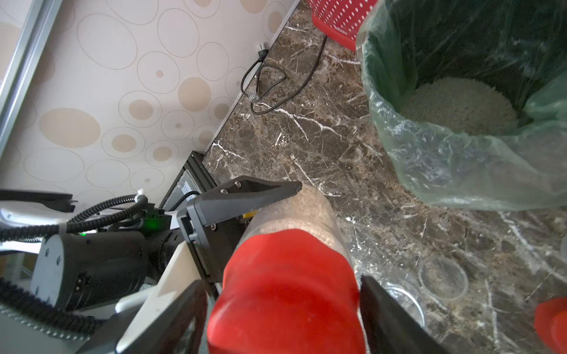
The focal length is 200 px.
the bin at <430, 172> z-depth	0.17 m.
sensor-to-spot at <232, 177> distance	0.62 m.
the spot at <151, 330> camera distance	0.06 m.
